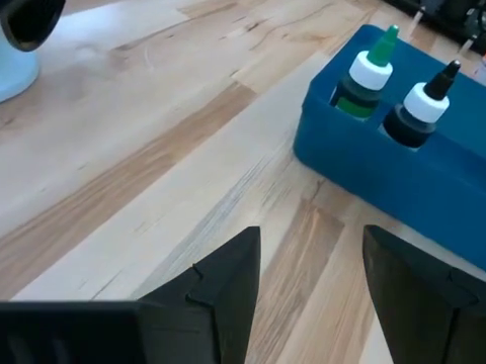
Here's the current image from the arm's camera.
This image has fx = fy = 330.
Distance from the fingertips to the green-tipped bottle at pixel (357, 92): 153 millimetres.
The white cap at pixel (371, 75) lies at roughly 223 millimetres from the camera.
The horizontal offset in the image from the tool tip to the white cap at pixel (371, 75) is 48 millimetres right.
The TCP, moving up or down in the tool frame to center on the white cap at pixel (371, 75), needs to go 50 millimetres up.
